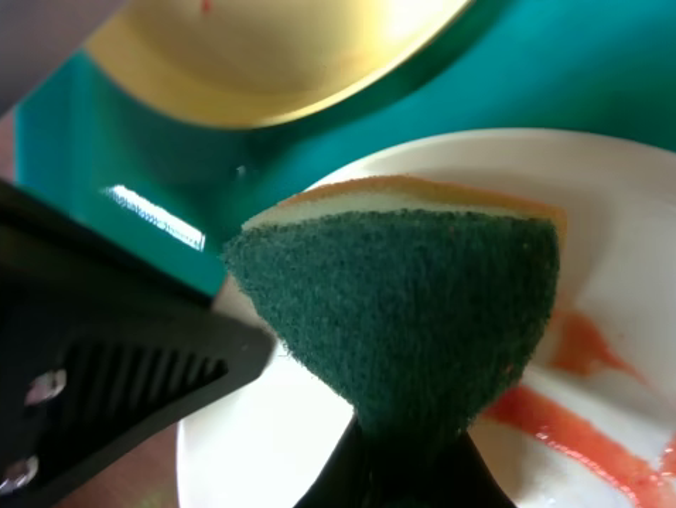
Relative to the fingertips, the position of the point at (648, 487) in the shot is lower.
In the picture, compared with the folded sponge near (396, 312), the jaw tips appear lower.
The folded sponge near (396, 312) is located 1.6in from the end effector's fingertips.
